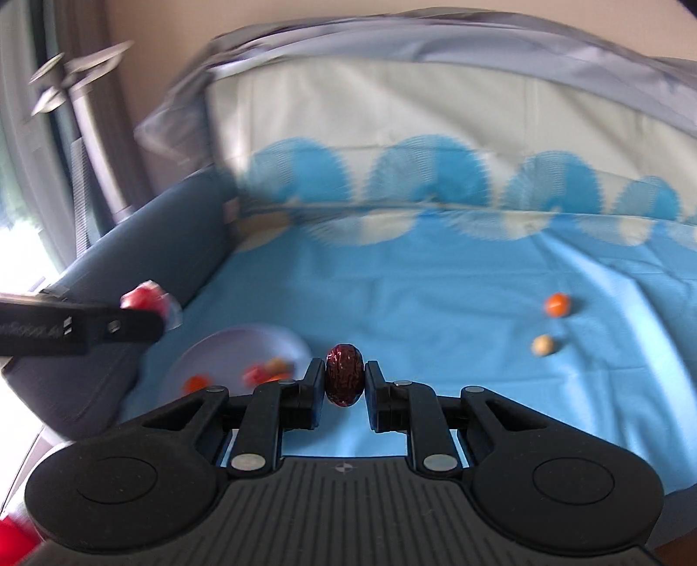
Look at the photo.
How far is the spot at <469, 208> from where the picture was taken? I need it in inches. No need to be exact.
~25 inches

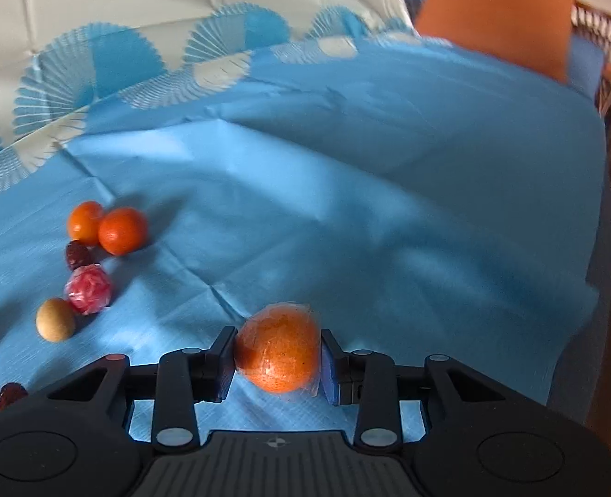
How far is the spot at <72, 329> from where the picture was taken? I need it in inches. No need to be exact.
~7 inches

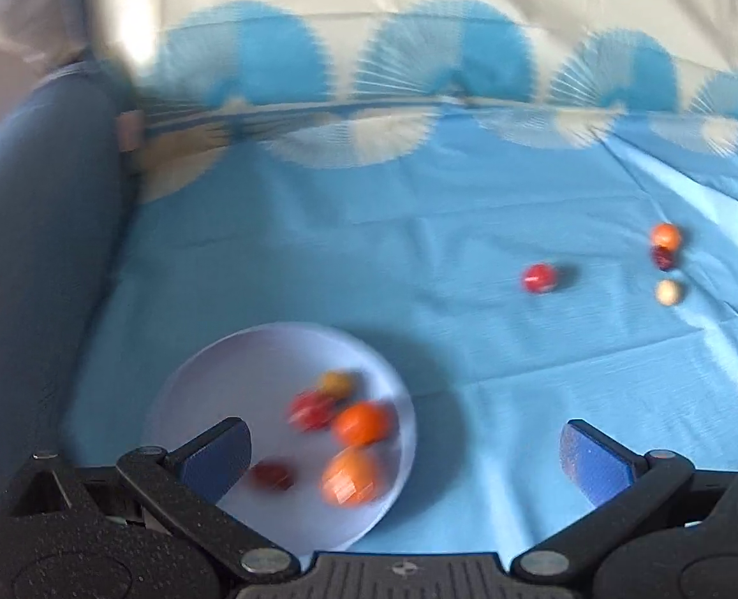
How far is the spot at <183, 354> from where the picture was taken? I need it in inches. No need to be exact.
~16 inches

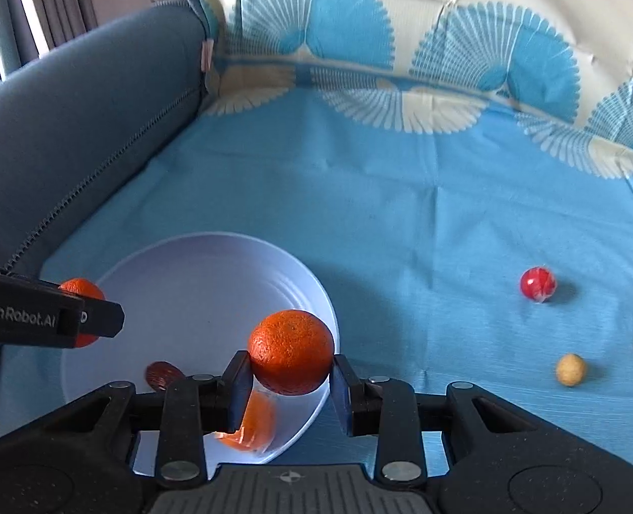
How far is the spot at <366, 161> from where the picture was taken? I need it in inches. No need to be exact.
~16 inches

